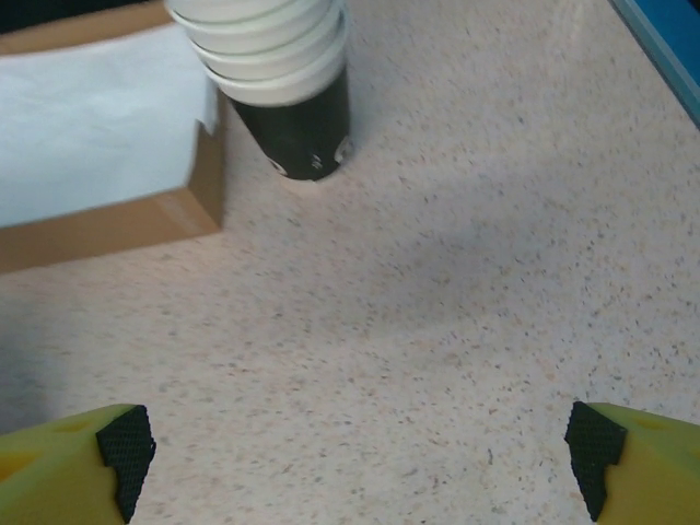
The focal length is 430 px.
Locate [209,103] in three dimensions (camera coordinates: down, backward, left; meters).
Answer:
(-0.128, -0.334, 0.111)

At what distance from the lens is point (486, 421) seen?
0.238 meters

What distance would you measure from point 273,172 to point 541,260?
20.7 centimetres

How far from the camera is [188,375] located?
0.274m

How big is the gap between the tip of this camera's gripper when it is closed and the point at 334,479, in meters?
0.166

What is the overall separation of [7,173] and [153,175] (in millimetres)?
124

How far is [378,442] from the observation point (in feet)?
0.791

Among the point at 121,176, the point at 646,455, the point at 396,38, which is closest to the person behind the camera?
the point at 646,455

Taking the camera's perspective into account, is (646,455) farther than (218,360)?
No

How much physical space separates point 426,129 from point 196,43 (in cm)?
18.1

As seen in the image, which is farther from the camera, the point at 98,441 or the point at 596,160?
the point at 596,160

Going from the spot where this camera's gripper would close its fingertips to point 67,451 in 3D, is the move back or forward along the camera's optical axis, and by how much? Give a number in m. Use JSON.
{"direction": "back", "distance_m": 0.023}

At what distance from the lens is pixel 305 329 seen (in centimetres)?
27.7

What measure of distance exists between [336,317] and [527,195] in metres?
0.157

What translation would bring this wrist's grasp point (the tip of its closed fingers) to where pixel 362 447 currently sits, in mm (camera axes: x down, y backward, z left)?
(68, -148, -5)

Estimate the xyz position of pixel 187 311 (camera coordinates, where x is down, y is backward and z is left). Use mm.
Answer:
(31, -295, 113)

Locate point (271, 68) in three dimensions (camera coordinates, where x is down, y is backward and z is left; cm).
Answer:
(-10.1, -21.7, 4.1)

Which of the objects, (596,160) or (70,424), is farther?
(596,160)

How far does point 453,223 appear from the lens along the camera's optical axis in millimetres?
295

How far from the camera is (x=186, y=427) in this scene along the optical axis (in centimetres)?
26.0

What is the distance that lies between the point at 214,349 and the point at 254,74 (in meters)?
0.169

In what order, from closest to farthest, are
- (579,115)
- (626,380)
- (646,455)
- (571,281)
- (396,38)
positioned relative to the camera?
(646,455), (626,380), (571,281), (579,115), (396,38)

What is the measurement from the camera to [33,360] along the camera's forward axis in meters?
0.295

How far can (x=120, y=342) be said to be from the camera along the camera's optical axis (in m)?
0.292

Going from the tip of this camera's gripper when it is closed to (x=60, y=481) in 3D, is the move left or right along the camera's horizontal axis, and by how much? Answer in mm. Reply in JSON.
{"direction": "left", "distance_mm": 48}

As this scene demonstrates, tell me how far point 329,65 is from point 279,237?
0.409ft

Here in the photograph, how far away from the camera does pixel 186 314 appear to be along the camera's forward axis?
29.4 centimetres
